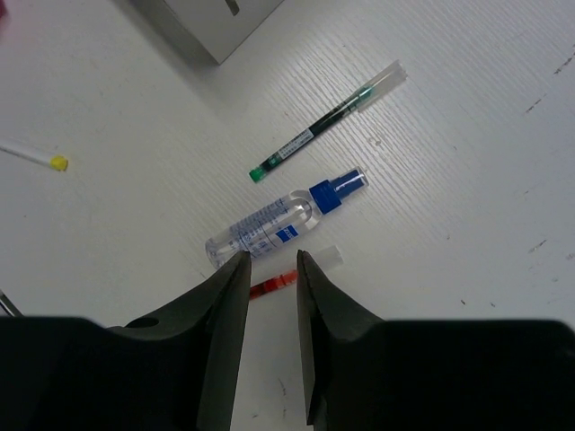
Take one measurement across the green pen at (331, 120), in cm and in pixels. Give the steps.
Actual size ≈ 14.3 cm
Opposite edges: (252, 181), (402, 68)
Size in pixels = √((402 - 252)² + (181 - 68)²) = 188 px
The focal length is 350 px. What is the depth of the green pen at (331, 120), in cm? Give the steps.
Distance = focal length · actual size / size in pixels = 350 · 14.3 / 188 = 26.6 cm
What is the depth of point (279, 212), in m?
0.27
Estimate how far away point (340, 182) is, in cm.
25.7
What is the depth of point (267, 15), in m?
0.27
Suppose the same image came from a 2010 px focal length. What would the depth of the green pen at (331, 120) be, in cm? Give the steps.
Distance = focal length · actual size / size in pixels = 2010 · 14.3 / 188 = 152.9 cm
